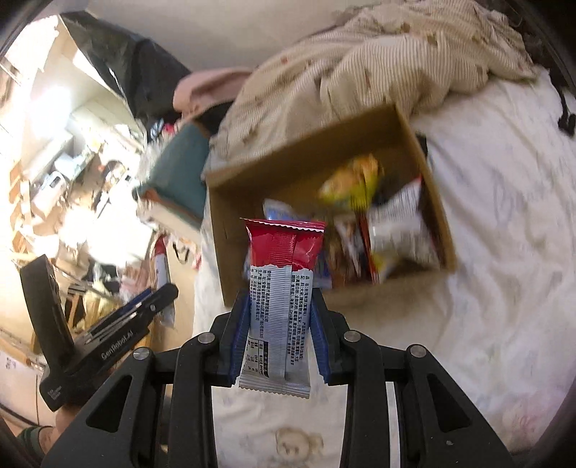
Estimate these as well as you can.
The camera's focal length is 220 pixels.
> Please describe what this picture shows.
A black gripper holds a packet above a bed covered with a white patterned sheet, where a brown box containing several packages sits near a crumpled beige blanket.
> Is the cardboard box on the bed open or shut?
Open
> Give me the range from the camera to the red-and-silver packet at x=283, y=288. No need to be exact.
around 11 centimetres
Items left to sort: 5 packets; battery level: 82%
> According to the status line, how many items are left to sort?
There are 5 packets left to sort.
> Does the gap between the lens and the surface at x=127, y=221 exceed 400 centimetres?
no
> Which is nearer in depth, the surface at x=326, y=420 or the surface at x=368, y=92?
the surface at x=326, y=420
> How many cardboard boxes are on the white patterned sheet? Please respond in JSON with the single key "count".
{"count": 1}
